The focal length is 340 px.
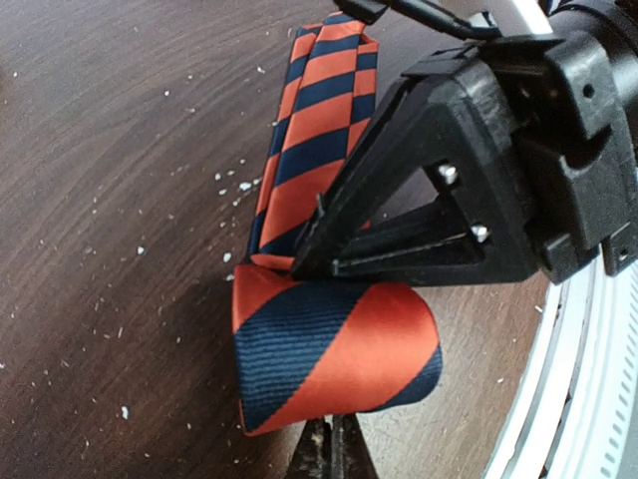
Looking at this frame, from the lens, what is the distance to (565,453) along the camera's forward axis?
0.143 metres

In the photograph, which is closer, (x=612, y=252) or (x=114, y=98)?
(x=612, y=252)

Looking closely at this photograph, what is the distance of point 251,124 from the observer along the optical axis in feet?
0.607

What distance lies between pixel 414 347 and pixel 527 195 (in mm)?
49

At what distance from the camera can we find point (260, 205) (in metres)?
0.162

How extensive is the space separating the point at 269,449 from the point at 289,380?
72mm

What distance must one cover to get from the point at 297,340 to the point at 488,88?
2.82 inches

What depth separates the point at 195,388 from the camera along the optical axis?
12.1 cm

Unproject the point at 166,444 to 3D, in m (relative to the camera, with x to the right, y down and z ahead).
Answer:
(-0.065, 0.078, 0.108)

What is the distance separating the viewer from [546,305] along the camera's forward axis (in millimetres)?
184

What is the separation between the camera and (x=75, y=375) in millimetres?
108

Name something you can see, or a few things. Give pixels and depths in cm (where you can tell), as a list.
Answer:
- short coil (334,360): 7.3 cm
- flat band (319,110)

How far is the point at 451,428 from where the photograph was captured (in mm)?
138

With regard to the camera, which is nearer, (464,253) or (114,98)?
(464,253)

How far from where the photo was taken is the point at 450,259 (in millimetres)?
99

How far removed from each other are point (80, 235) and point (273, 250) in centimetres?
9.8

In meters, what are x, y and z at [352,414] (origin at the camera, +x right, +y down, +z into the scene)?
(0.007, 0.045, 0.085)

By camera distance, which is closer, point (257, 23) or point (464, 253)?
point (464, 253)
